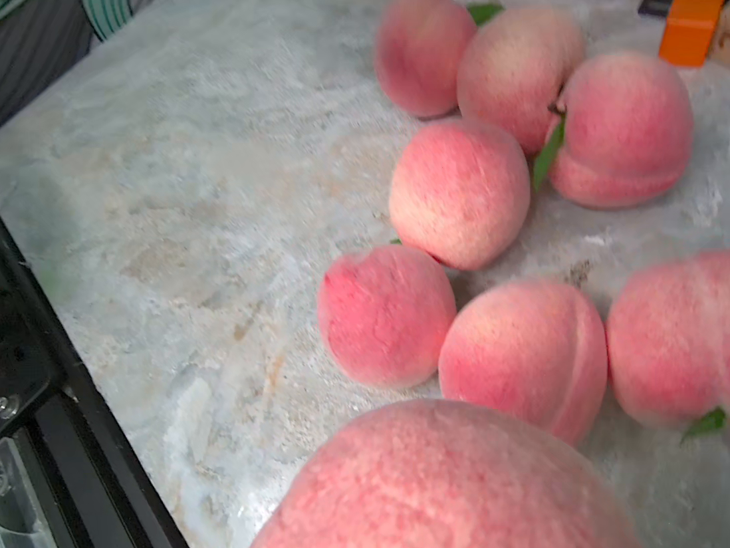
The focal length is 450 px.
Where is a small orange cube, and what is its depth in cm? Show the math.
Location: (697, 5)
Opposite edges: (667, 19), (713, 32)
Span in the image = sqrt((713 - 667)^2 + (32 - 19)^2) = 48 px
Actual span: about 2.9 cm
Distance from the camera = focal length * actual span / span in the image = 450 * 2.9 / 48 = 27.2 cm
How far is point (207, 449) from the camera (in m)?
0.274
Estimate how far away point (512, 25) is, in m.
0.252
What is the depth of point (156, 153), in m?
0.398
